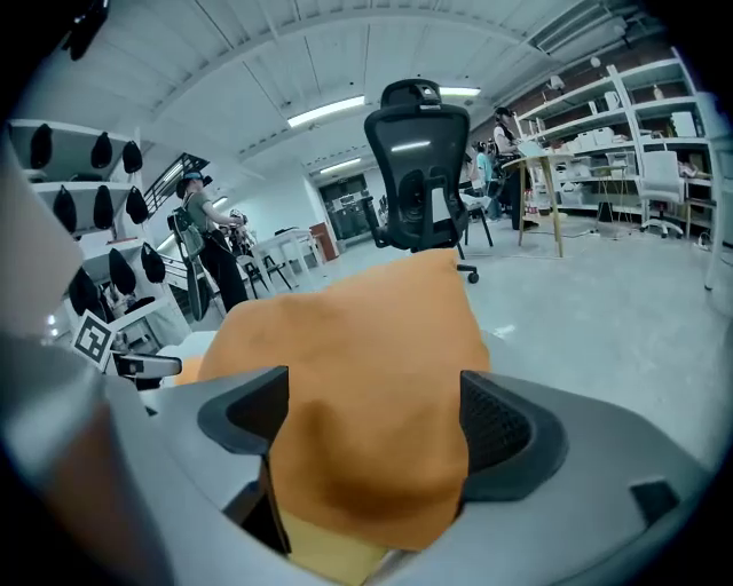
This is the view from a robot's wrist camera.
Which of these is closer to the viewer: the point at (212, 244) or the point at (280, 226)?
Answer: Looking at the point at (212, 244) and the point at (280, 226), what sits nearer the lens is the point at (212, 244).
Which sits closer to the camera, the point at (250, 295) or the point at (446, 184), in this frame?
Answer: Looking at the point at (250, 295) and the point at (446, 184), what sits nearer the lens is the point at (446, 184).
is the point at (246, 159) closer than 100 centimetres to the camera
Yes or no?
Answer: no
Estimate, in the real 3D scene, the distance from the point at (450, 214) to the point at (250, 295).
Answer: Taking depth into account, the point at (450, 214) and the point at (250, 295) are 286 centimetres apart.
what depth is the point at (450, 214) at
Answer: The z-distance from the camera to the point at (450, 214) is 77 centimetres.
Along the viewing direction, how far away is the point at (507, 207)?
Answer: In camera coordinates, the point at (507, 207) has a depth of 277 centimetres.
